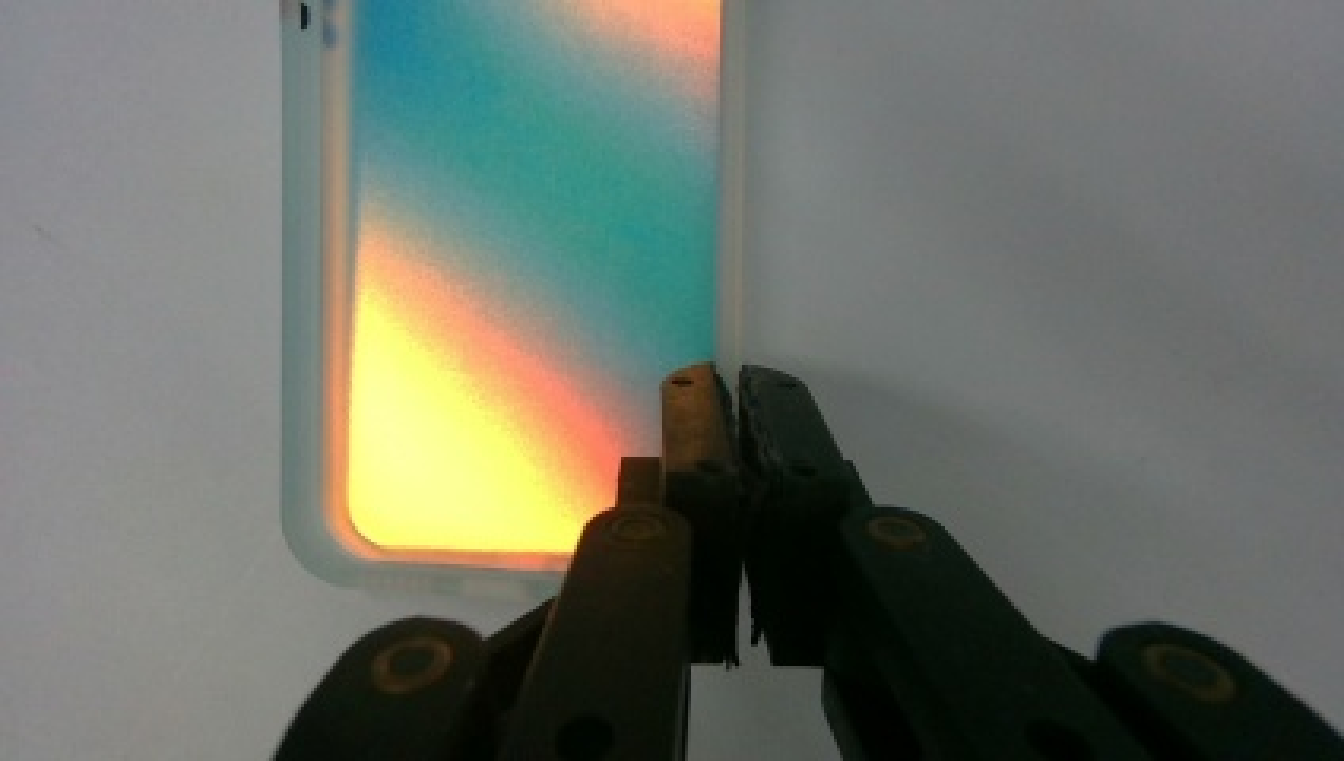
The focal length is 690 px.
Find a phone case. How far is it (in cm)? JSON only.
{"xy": [511, 261], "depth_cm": 11.4}
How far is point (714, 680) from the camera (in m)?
0.109
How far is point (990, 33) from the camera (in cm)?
10.1
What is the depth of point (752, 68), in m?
0.107
